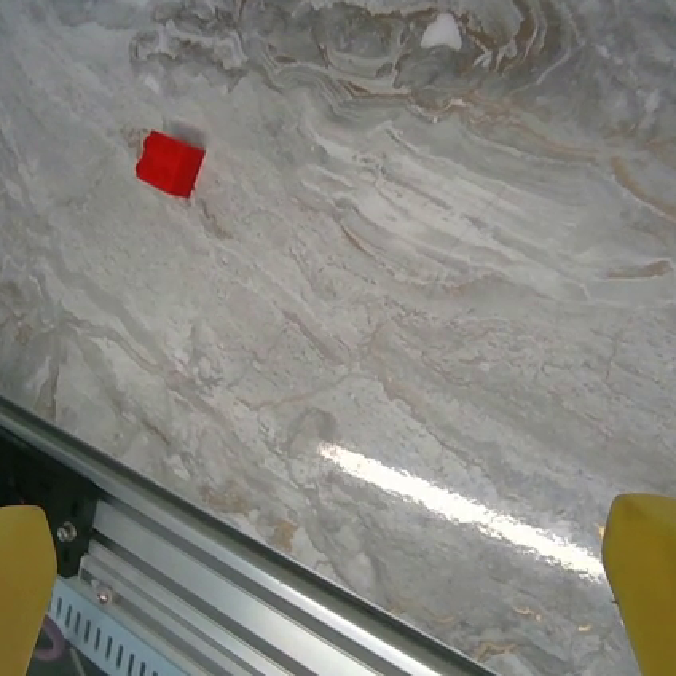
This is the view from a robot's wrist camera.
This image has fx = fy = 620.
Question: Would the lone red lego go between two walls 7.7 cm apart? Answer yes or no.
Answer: yes

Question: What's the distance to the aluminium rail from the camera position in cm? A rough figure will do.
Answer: Roughly 38 cm.

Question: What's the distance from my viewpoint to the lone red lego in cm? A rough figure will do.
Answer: 37 cm.

